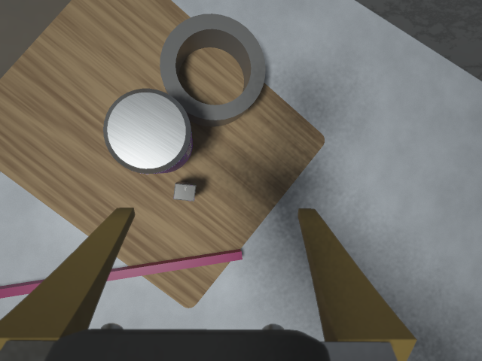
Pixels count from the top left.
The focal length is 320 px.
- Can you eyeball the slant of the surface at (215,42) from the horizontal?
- 90°.
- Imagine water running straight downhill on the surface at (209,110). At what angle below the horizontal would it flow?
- 0°.
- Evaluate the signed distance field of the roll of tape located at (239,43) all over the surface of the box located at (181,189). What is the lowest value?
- 7 cm.
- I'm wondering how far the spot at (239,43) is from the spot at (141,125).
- 15 cm.
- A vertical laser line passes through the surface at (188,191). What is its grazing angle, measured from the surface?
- 90°.
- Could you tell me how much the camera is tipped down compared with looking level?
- 82°.
